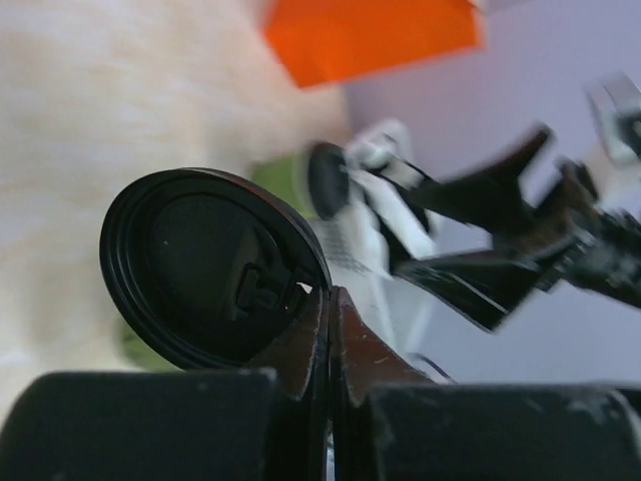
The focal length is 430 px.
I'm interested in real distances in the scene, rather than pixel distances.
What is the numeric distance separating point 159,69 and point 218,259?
1.163ft

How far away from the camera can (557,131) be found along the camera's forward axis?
715 mm

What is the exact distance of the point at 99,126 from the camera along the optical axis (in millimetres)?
376

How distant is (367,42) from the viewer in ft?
1.82

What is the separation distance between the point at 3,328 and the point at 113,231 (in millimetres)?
209

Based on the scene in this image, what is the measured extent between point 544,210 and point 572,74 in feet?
1.66

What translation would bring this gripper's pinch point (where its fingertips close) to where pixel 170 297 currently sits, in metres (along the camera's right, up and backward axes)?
(-0.065, -0.004, -0.029)

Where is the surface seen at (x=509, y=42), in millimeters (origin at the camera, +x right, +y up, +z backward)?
(316, 331, -712)

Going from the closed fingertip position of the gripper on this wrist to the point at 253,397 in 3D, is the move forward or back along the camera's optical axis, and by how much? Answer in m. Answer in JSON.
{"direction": "back", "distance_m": 0.115}

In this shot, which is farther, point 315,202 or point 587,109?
point 587,109

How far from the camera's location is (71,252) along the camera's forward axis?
1.127 feet

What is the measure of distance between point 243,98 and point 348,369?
52.9cm

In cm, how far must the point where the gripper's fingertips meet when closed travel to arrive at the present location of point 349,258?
48.3

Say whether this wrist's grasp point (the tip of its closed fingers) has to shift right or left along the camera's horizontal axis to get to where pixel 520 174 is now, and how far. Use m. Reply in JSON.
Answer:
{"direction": "right", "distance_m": 0.158}

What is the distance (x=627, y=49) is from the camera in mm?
644

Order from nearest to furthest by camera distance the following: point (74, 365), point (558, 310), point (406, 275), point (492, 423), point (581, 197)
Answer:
1. point (492, 423)
2. point (581, 197)
3. point (406, 275)
4. point (74, 365)
5. point (558, 310)

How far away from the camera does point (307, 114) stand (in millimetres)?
696

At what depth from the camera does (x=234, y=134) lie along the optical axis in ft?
1.76

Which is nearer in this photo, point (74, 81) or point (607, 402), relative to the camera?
point (607, 402)

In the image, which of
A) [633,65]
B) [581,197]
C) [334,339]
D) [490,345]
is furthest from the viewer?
[490,345]

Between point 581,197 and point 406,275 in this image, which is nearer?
point 581,197

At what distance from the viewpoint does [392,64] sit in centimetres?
57.7

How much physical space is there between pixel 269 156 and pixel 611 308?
2.133 ft

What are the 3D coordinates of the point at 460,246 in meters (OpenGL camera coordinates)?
(0.272, -0.011, -0.837)

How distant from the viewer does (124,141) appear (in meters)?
0.40

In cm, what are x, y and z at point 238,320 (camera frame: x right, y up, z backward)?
(-3.3, -3.2, -17.5)

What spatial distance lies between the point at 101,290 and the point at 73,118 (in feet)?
0.47
